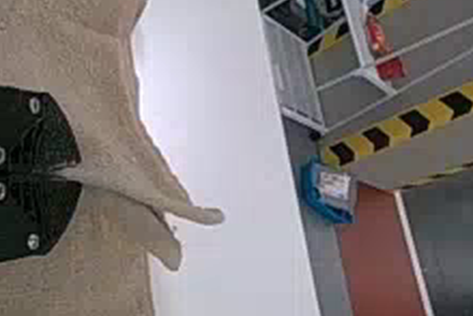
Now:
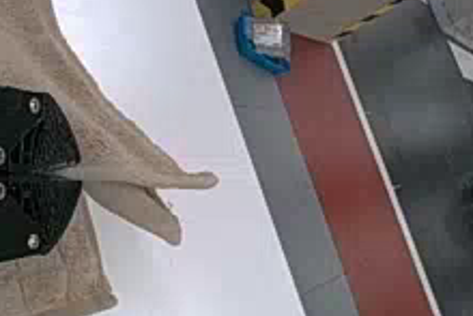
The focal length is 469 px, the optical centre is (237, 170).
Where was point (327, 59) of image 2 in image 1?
[388, 208]
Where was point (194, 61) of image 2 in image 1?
out of view
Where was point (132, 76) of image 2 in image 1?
out of view
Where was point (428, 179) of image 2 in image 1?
out of view
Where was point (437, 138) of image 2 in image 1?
out of view
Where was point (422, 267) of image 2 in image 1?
out of view
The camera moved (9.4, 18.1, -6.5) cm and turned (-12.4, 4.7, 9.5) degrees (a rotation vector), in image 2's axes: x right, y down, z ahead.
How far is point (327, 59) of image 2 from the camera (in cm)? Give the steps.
Match in image 1: (388, 208)
Lens distortion: small
With the camera's turn undone = (388, 208) rotated by (12.4, -4.7, -9.5) degrees = (344, 85)
Shift in y = 85 - 59 = 26 px
Pixels from centre = 85 - 170 = -85 px
Depth = (focal length * move down - pixels from centre * move ahead) / shift = (469 * 18.1 - (-85) * (-6.5)) / 26 = (8488.9 - 552.5) / 26 = 7936.4 / 26 = 305.2 cm
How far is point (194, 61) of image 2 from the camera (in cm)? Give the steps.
Match in image 1: out of view, so can't triangulate
Depth by eye ≈ 52.2 cm
